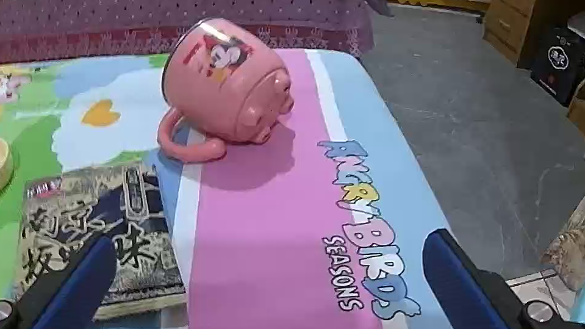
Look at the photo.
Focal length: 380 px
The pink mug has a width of 0.088 m.
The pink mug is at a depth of 0.237 m.
